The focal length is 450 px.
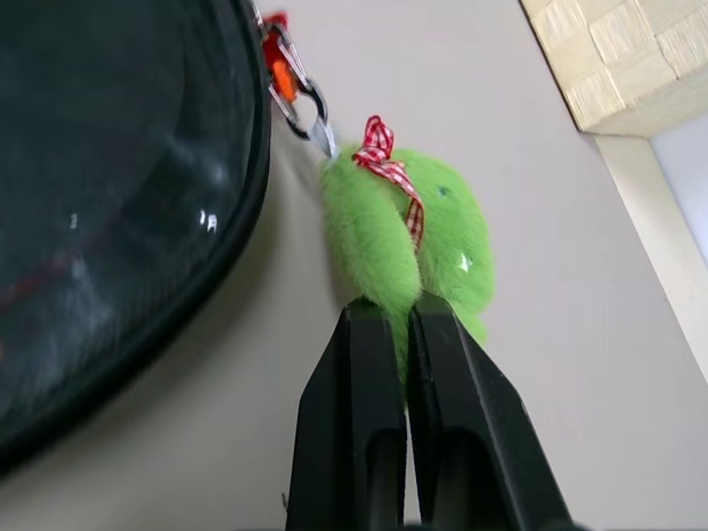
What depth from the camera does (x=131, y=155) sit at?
0.10 m

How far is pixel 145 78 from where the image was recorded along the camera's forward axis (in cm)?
10.4

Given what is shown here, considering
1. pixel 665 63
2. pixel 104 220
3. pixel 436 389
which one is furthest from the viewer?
pixel 665 63

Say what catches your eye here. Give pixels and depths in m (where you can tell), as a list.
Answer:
- small clip [298,99]
- green plush charm [416,237]: 0.107 m

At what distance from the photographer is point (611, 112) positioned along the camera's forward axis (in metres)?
0.29

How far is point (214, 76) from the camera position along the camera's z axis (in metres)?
0.11

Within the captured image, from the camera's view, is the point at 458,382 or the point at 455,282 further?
the point at 455,282

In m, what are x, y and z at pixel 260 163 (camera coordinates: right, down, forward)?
(-0.023, -0.025, 0.112)

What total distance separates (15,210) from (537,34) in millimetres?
339

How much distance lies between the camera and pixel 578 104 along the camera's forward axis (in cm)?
30.1

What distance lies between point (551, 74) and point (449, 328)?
12.47 inches

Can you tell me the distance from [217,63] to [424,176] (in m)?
0.06

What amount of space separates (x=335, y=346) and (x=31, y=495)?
0.184 ft

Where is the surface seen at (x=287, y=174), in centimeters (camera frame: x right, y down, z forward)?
(-1.8, -2.4, 12.0)

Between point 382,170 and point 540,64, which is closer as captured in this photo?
point 382,170

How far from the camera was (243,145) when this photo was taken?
0.11 metres

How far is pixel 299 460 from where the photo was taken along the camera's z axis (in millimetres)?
61

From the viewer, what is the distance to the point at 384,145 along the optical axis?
0.381ft
